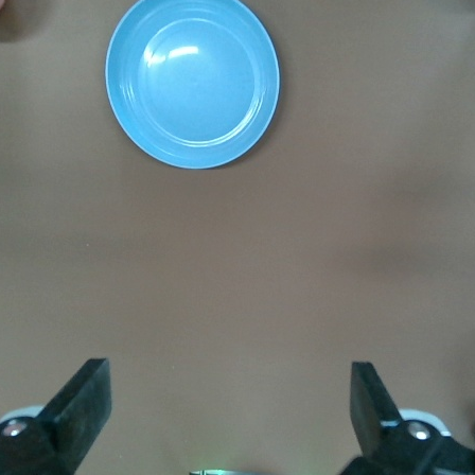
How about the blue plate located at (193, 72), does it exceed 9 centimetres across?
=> Yes
